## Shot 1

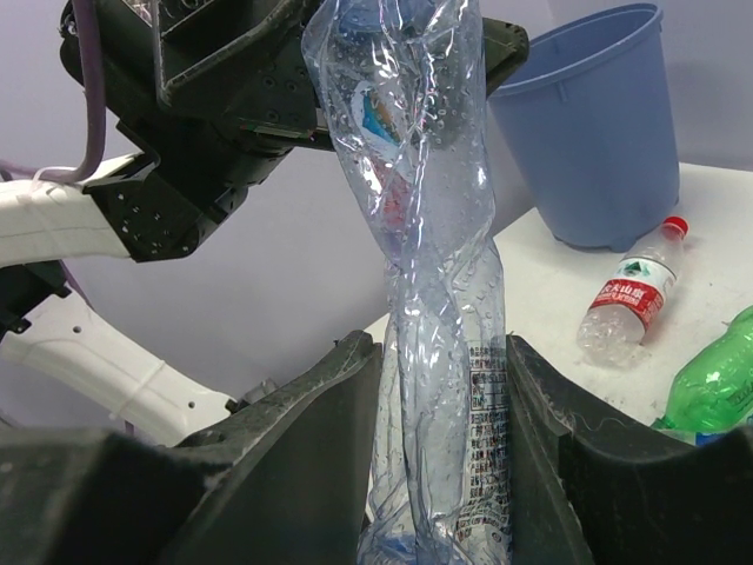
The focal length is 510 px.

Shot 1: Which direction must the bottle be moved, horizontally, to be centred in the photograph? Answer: left
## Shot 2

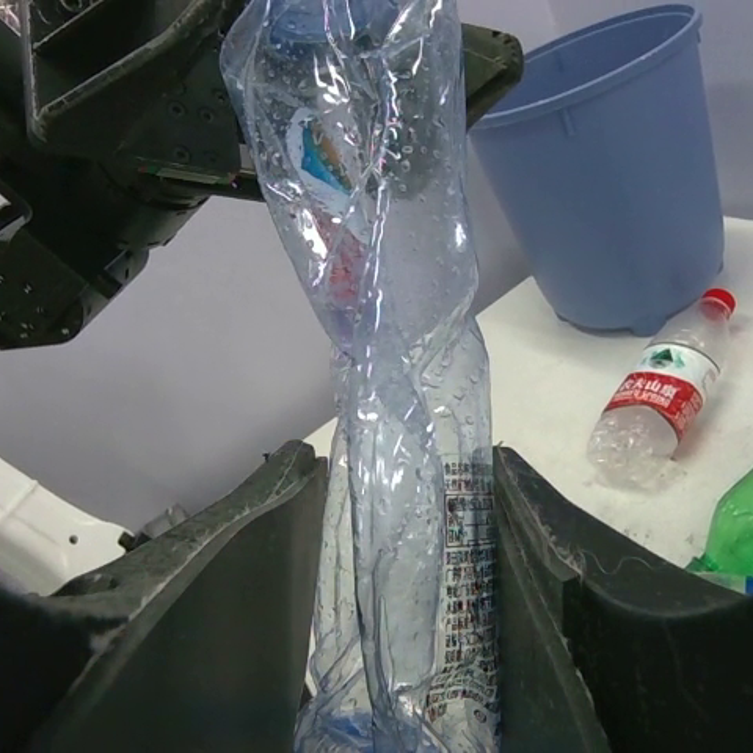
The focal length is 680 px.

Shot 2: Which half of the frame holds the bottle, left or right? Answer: right
